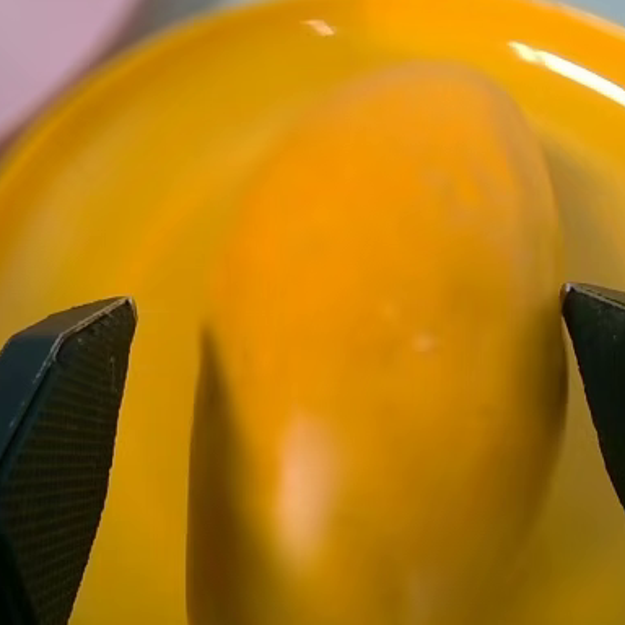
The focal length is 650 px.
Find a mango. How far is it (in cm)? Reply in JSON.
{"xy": [380, 412], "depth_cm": 8.2}
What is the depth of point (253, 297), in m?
0.10
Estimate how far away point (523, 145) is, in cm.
10.5
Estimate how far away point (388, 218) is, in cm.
9.4
